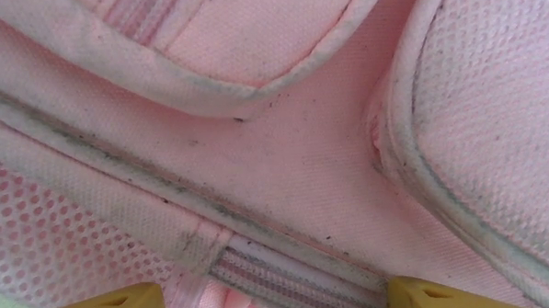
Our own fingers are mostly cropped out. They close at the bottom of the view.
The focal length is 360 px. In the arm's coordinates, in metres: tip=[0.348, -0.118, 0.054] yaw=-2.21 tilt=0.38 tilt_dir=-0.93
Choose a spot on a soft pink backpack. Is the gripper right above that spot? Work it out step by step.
Soft pink backpack: pixel (263, 130)
Going straight down, the gripper lands at: (276, 299)
Gap right in the image ≈ -0.002 m
Gap up in the image ≈ 0.043 m
Image right, in the arm's axes = (cos(yaw), sin(yaw)) = (cos(-2.21), sin(-2.21)) = (-0.597, -0.803)
Image up, in the arm's axes = (-sin(yaw), cos(yaw)) = (0.803, -0.597)
Move = gap right × image right + gap up × image up = -0.002 × (-0.597, -0.803) + 0.043 × (0.803, -0.597) = (0.036, -0.024) m
Target = tip + move = (0.348, -0.118) + (0.036, -0.024) = (0.384, -0.142) m
Length of the move = √(0.036² + (-0.024)²) = 0.043 m
Lined up (within 0.02 m)? 0.043 ≥ 0.02, so no
